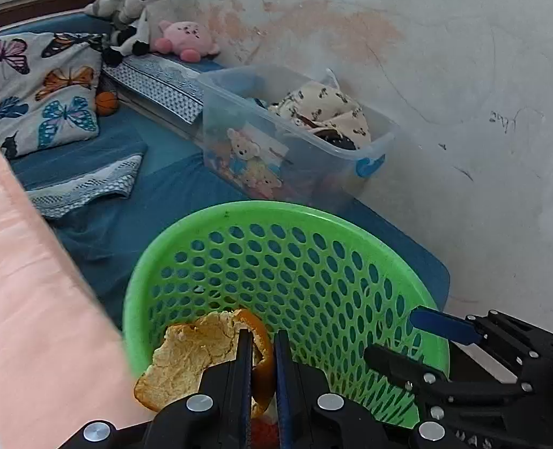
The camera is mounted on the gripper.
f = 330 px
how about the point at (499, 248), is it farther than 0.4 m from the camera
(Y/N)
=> Y
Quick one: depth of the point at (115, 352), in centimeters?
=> ~18.5 cm
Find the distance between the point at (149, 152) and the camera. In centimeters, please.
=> ~87.6 cm
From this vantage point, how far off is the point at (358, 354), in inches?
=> ~13.9 in
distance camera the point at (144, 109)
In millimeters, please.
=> ~1027 mm
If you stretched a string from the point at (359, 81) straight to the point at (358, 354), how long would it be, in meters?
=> ~0.699 m
